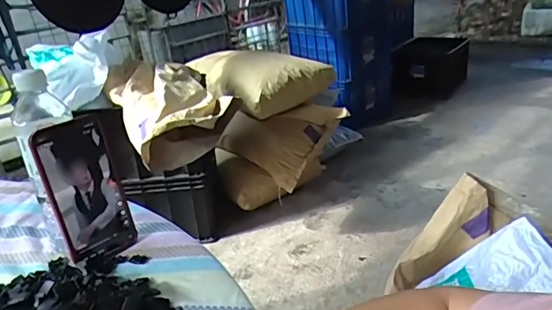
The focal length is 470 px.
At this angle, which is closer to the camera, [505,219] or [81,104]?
[505,219]

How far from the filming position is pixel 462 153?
259.1cm

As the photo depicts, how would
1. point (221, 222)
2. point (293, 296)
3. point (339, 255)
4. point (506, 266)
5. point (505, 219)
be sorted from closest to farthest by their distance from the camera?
1. point (506, 266)
2. point (505, 219)
3. point (293, 296)
4. point (339, 255)
5. point (221, 222)

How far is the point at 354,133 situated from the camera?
2.897 meters

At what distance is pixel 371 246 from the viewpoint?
191.2cm

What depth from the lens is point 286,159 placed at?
2.188 metres

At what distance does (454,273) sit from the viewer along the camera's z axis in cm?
102.7

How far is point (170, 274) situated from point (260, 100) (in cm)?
167.5

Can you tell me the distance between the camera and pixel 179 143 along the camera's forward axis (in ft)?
5.489

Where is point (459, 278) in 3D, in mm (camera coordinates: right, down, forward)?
(395, 267, 1011)

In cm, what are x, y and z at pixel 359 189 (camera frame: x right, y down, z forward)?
(41.5, 17.1, 232.8)

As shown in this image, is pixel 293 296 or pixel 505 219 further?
pixel 293 296

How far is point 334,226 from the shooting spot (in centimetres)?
206.6

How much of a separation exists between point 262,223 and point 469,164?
48.80 inches

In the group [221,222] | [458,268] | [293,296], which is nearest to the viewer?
[458,268]

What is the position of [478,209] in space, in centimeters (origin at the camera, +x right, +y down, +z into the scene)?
(47.3, 12.8, 109.1)

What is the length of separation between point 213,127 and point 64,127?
1.161 meters

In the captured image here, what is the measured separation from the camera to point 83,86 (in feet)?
5.770

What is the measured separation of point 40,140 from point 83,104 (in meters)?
1.371

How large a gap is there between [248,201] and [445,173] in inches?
41.73

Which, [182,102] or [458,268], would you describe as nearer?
[458,268]

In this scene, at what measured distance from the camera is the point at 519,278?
2.978ft

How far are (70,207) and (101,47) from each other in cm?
153.7
